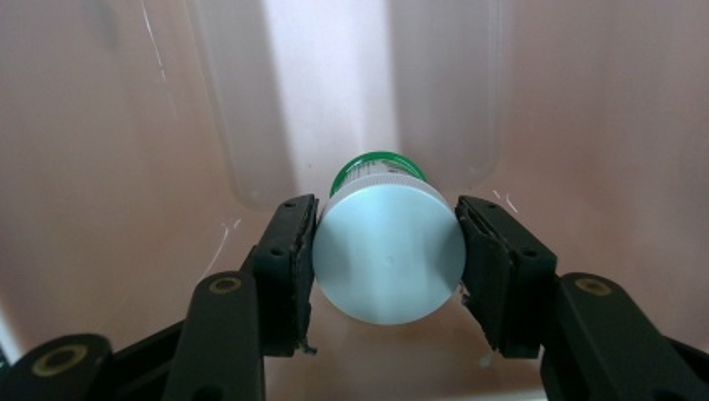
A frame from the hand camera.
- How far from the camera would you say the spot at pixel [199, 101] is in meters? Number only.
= 0.179
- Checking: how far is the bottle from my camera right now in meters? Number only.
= 0.078
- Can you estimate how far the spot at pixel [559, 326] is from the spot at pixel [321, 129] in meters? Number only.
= 0.146
